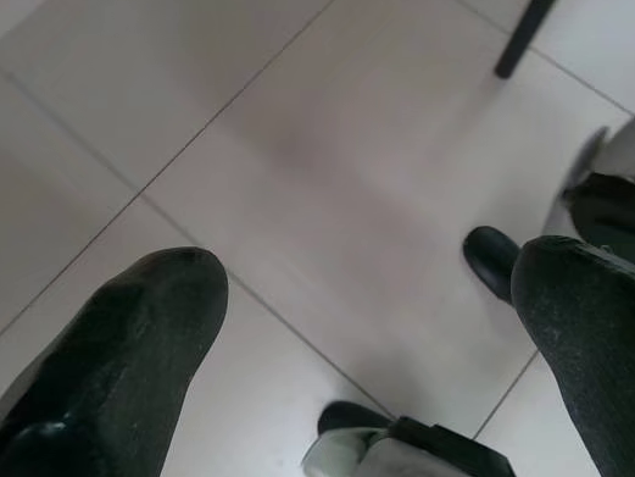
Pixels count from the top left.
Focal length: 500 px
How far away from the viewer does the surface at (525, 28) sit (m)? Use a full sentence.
The camera is separated from the surface at (525, 28) by 0.680 m.
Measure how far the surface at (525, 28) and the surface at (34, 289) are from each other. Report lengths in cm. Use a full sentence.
Measured in 3D, the distance from the surface at (525, 28) to the surface at (34, 289) is 76.7 cm.
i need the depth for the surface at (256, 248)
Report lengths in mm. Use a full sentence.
In this image, the depth of the surface at (256, 248) is roughly 673 mm.
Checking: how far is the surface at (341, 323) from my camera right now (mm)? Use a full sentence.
Measured from the camera, the surface at (341, 323) is 642 mm away.
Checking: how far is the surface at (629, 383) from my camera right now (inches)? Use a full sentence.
The distance from the camera to the surface at (629, 383) is 2.7 in.
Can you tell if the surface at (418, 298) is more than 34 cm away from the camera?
Yes
